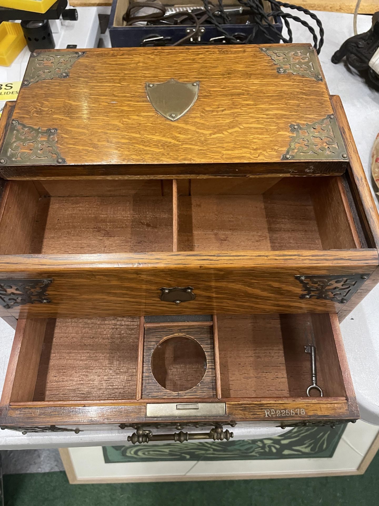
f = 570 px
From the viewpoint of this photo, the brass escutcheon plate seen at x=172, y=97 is 560 mm away.
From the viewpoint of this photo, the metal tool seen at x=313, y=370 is 554 mm away.
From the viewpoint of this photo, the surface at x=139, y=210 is 645 mm away.
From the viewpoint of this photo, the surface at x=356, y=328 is 597 mm away.
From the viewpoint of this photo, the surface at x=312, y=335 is 585 mm away.
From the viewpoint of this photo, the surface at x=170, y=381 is 574 mm away.
